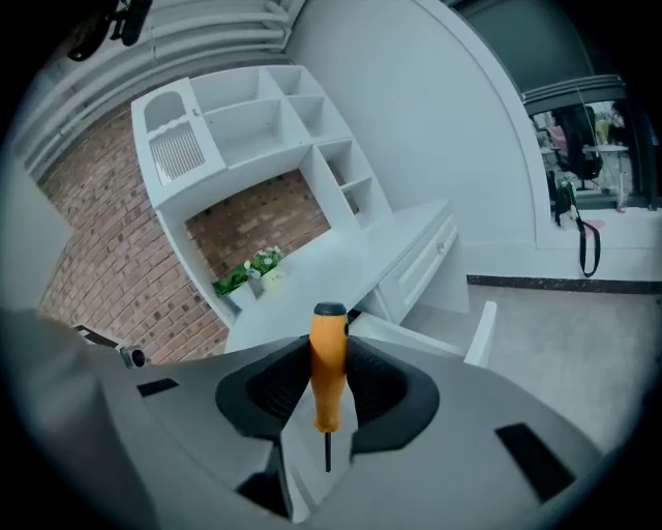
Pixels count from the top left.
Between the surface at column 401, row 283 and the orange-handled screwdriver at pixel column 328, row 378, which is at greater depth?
The surface at column 401, row 283.
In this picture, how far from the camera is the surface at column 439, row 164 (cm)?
70.7 cm.
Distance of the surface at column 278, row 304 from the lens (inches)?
18.2 in.
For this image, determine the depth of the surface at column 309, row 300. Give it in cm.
38.3 cm.
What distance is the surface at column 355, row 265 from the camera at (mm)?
443 mm.
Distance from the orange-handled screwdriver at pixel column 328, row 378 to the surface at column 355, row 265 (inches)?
14.3 in.
